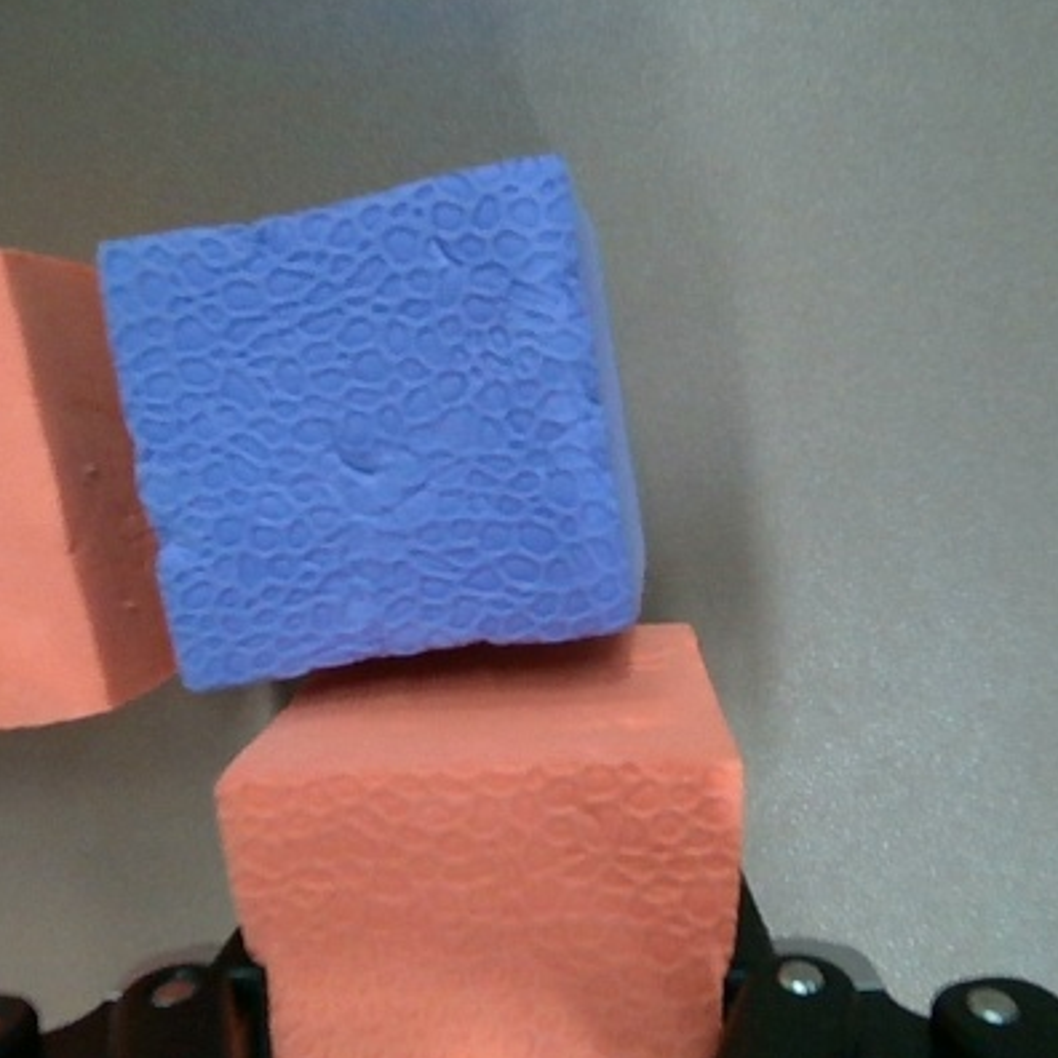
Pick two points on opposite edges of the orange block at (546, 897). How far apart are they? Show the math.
Actual size ≈ 5.8 cm
Endpoints: (250, 942), (739, 868)
Apparent size = √((739 − 250)² + (942 − 868)²) = 495 px
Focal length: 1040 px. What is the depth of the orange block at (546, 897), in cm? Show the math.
Distance from the camera = focal length × actual size ÷ apparent size = 1040 × 5.8 ÷ 495 = 12.2 cm
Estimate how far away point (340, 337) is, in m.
0.12
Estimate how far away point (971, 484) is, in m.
0.18
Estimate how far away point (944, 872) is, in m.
0.19
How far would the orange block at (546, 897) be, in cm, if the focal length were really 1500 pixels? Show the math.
Distance from the camera = focal length × actual size ÷ apparent size = 1500 × 5.8 ÷ 495 = 17.6 cm
